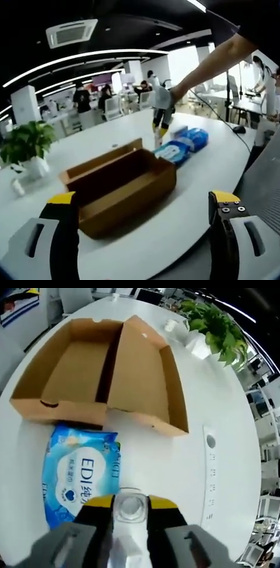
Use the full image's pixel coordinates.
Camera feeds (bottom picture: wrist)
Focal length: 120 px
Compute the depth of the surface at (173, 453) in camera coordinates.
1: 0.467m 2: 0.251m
2
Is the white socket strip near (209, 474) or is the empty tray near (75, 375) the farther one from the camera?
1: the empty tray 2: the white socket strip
2
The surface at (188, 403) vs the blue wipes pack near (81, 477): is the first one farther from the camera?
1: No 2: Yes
2
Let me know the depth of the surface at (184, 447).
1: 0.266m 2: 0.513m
1
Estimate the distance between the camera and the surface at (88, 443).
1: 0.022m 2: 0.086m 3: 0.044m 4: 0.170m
4
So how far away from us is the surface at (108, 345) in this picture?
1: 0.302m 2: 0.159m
1
